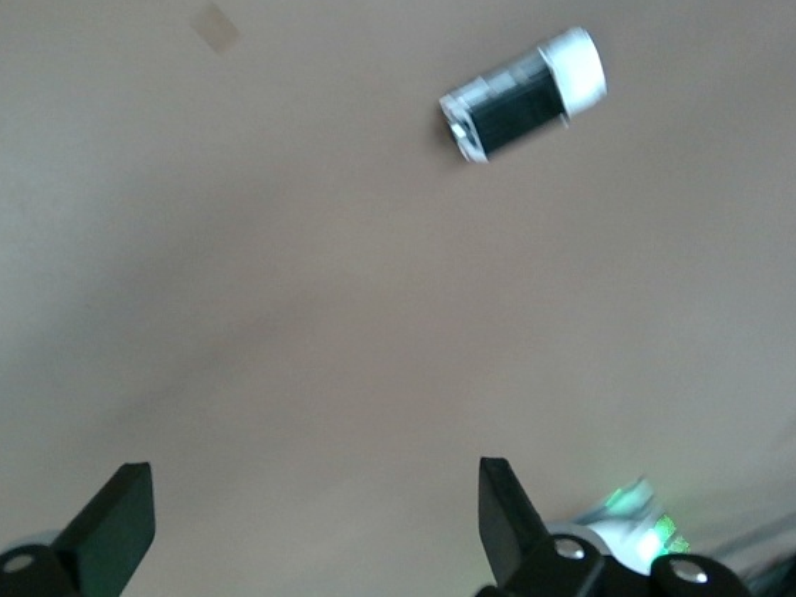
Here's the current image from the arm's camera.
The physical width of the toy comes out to 5.9 centimetres.
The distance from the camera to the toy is 43.4 centimetres.
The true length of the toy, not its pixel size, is 13.7 centimetres.
